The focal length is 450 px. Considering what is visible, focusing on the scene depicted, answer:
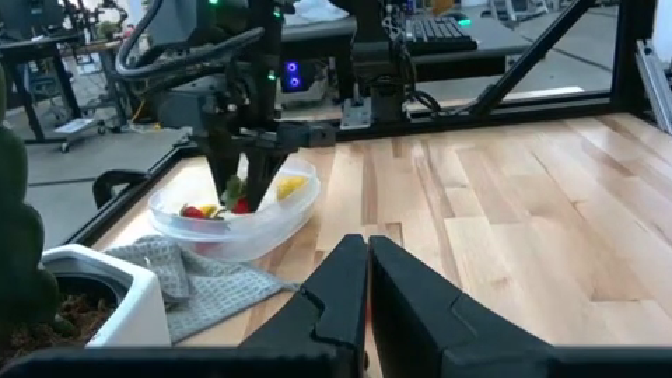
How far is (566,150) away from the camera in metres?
0.607

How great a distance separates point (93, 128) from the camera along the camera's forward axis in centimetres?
359.9

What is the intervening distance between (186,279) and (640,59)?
0.719 meters

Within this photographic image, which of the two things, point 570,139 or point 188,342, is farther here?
point 570,139

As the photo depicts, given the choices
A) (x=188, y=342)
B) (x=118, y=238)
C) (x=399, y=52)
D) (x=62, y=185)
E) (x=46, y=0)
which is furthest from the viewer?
(x=46, y=0)

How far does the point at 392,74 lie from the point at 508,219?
328mm

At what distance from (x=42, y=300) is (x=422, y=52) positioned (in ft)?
3.583

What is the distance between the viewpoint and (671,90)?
66.5 centimetres

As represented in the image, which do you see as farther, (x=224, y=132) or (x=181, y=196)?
(x=181, y=196)

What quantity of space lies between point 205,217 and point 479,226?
29.1cm

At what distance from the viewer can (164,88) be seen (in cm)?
41.1

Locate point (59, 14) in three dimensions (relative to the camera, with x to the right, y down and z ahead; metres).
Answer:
(-2.291, -1.445, 3.637)

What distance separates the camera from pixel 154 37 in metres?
0.365

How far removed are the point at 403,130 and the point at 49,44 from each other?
3.644 metres

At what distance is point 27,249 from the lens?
188 mm

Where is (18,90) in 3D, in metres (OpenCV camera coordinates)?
(-2.416, -0.752, 3.350)

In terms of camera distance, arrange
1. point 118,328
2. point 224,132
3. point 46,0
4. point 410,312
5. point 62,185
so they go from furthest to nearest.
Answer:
point 46,0
point 62,185
point 224,132
point 118,328
point 410,312

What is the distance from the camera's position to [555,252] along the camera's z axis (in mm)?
415

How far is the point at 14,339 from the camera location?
0.637 ft

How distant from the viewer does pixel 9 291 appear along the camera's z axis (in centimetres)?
18.7

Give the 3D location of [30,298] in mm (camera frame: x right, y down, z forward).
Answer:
(-135, 49, 197)

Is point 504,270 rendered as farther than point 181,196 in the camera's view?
No

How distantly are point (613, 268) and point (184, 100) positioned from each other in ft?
1.316
